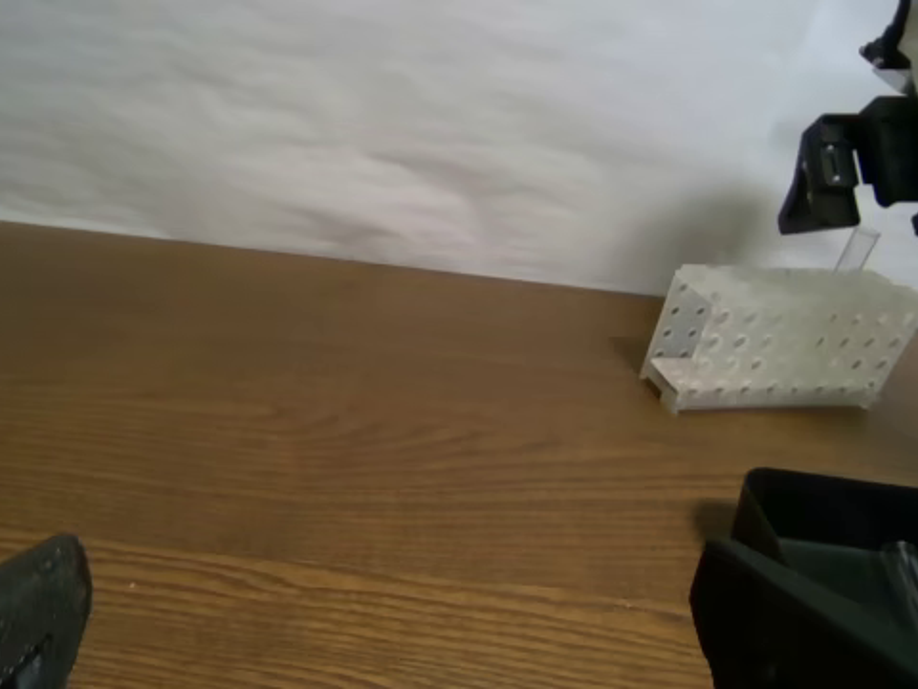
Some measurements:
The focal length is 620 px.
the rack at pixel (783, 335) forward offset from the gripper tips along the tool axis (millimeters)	340
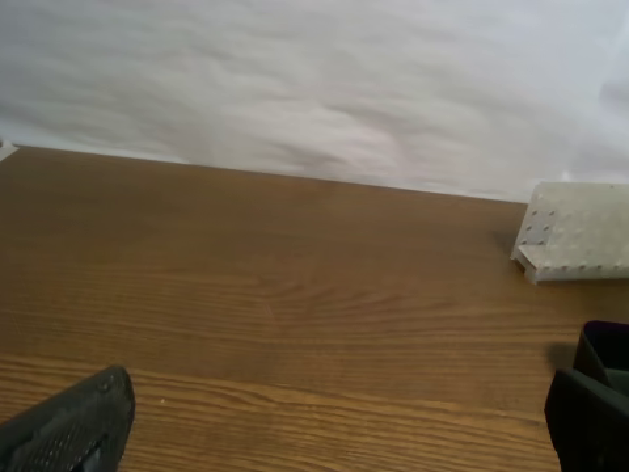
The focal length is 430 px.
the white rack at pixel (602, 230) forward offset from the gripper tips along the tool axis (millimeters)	339
